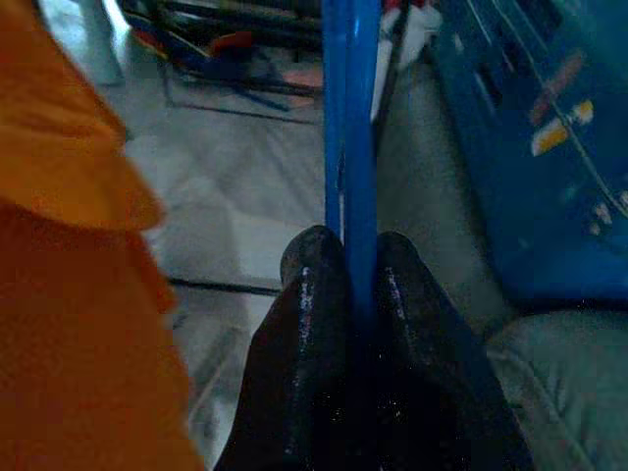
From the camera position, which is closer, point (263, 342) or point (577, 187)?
point (263, 342)

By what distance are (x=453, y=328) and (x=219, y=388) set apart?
2.418 feet

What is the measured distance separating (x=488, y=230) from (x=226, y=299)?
565mm

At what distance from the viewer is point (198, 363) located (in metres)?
0.73

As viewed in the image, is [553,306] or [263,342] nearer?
[263,342]

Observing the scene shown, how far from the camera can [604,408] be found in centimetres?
25.5

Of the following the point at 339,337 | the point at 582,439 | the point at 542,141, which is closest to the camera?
the point at 339,337

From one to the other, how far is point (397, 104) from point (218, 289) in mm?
501

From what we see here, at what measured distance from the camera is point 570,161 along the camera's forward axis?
294 mm

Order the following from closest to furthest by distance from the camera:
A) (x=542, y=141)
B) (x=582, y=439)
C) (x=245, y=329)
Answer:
1. (x=582, y=439)
2. (x=542, y=141)
3. (x=245, y=329)

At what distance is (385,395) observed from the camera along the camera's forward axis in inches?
2.56

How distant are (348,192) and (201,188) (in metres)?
0.90

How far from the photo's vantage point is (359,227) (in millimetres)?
74

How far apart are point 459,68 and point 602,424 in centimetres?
38.5

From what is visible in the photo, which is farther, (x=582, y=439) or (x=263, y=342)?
(x=582, y=439)

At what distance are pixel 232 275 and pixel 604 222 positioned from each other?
0.68m

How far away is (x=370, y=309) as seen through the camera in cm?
7.2

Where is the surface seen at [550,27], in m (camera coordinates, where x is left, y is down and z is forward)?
(-0.198, -0.169, 0.331)

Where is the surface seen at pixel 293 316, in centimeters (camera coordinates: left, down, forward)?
(0.3, 1.4, 6.4)

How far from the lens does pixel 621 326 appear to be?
11.48 inches

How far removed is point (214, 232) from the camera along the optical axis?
34.48 inches

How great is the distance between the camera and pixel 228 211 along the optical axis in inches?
35.66

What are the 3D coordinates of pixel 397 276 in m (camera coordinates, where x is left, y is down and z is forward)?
(-0.015, 0.008, 0.070)
